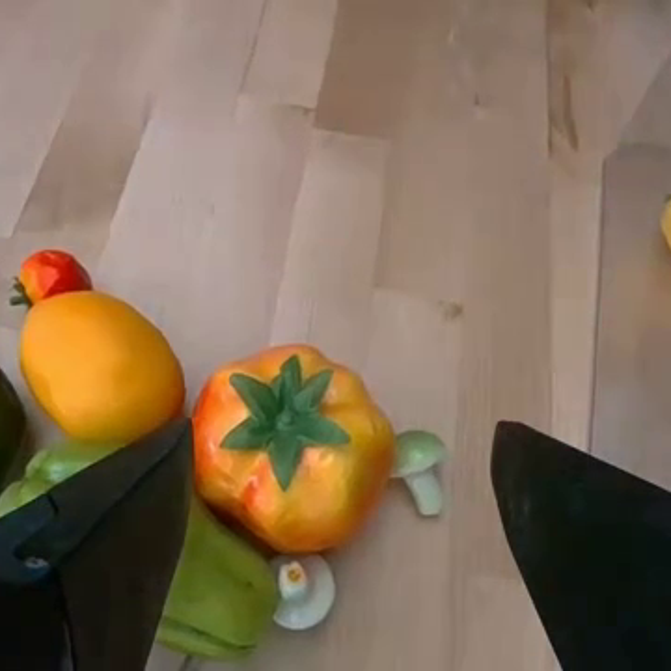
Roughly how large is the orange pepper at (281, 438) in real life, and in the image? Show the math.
True span ≈ 7.9 cm
Edge pixels: (205, 385), (376, 504)
Span in pixels = sqrt((376 - 205)^2 + (504 - 385)^2) = 208 px
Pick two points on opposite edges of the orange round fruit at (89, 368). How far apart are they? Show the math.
True span ≈ 5.4 cm
Edge pixels: (37, 398), (159, 330)
Span in pixels = sqrt((159 - 37)^2 + (398 - 330)^2) = 140 px
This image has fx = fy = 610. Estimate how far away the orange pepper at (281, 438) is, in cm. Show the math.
Distance from the camera = focal length * true span / span in pixels = 610 * 7.9 / 208 = 23.2 cm
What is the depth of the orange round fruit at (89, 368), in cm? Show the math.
Distance from the camera = focal length * true span / span in pixels = 610 * 5.4 / 140 = 23.5 cm
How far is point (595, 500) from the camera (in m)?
0.076
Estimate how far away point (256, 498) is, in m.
0.212
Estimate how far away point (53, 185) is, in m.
0.326
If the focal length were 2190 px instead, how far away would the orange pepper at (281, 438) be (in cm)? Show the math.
Distance from the camera = focal length * true span / span in pixels = 2190 * 7.9 / 208 = 83.2 cm
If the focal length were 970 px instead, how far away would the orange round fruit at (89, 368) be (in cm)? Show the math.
Distance from the camera = focal length * true span / span in pixels = 970 * 5.4 / 140 = 37.4 cm
